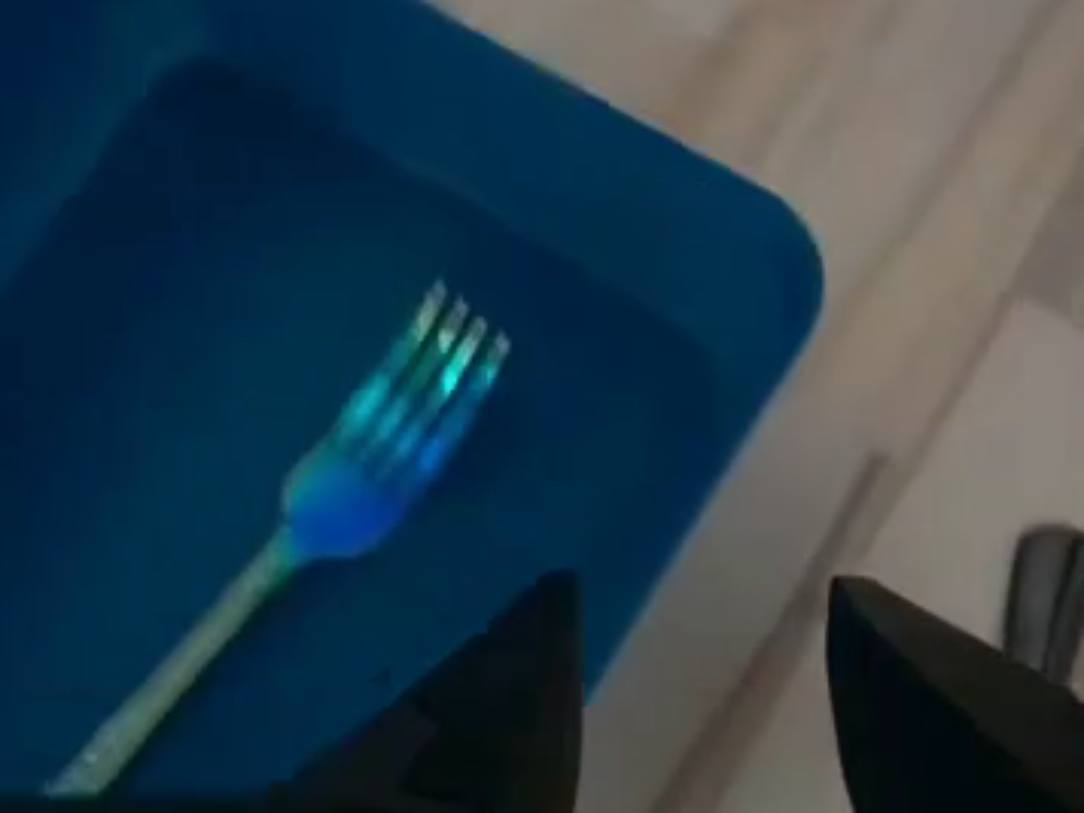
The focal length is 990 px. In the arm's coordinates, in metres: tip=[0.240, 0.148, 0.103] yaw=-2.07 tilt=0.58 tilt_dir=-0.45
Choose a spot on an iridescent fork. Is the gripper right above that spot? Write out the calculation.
Iridescent fork: at (366, 470)
Going straight down, the gripper lands at: (706, 659)
Error right in the image ≈ -0.074 m
Error up in the image ≈ 0.042 m
Image right, in the arm's axes = (cos(yaw), sin(yaw)) = (cos(-2.07), sin(-2.07)) = (-0.479, -0.878)
Image up, in the arm's axes = (-sin(yaw), cos(yaw)) = (0.878, -0.479)
Move = error right × image right + error up × image up = -0.074 × (-0.479, -0.878) + 0.042 × (0.878, -0.479) = (0.072, 0.045) m
New position = tip + move = (0.240, 0.148) + (0.072, 0.045) = (0.312, 0.193) m
Length of the move = √(0.072² + 0.045²) = 0.085 m
Lined up (within 0.02 m)? 0.085 ≥ 0.02, so no
